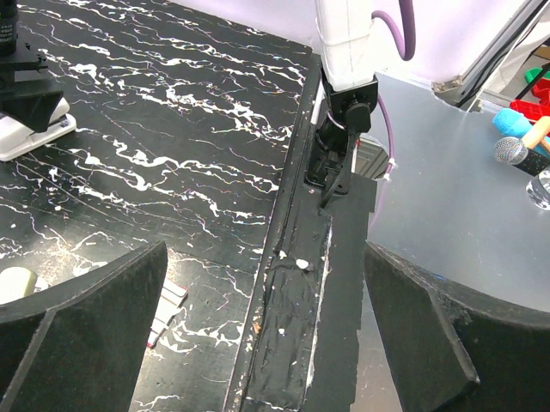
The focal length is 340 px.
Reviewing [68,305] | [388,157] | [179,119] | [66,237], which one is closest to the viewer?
[68,305]

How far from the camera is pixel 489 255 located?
515 mm

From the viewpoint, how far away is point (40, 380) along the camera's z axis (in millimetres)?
68

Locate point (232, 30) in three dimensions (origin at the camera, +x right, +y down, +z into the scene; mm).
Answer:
(-73, -359, 672)

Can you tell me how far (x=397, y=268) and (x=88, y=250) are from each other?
1.234 feet

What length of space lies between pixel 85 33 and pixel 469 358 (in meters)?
0.708

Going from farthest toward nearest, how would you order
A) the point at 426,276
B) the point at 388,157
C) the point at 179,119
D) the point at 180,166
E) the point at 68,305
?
the point at 388,157 → the point at 179,119 → the point at 180,166 → the point at 426,276 → the point at 68,305

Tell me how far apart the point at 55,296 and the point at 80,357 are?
0.053 feet

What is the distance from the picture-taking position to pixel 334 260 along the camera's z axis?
45.2 cm

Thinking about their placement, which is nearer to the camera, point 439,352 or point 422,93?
point 439,352

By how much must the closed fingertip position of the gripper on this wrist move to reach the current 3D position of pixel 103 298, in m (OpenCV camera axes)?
(-0.044, 0.007, -0.057)

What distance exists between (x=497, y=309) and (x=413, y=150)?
22.88 inches

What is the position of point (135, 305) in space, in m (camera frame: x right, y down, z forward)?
(-0.046, 0.033, 0.115)

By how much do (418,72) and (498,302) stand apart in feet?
2.521

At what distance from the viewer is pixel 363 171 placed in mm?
549

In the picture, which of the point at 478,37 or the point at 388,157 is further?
the point at 478,37

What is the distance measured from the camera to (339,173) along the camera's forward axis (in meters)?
0.514

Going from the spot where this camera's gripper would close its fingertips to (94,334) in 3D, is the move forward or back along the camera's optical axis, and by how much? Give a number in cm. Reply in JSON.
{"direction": "back", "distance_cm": 6.1}

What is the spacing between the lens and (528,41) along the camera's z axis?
0.638 m

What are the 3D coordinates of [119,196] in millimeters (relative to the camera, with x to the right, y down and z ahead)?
(-192, -16, 434)

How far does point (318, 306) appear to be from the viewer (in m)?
0.415

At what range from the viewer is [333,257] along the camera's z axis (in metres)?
0.453

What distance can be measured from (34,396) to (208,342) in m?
0.316

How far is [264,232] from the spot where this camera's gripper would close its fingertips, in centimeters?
30.2

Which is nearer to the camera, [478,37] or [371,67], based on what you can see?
[371,67]

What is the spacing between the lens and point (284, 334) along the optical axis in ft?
1.283

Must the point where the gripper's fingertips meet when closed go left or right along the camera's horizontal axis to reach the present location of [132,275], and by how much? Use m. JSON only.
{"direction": "left", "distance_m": 0.044}
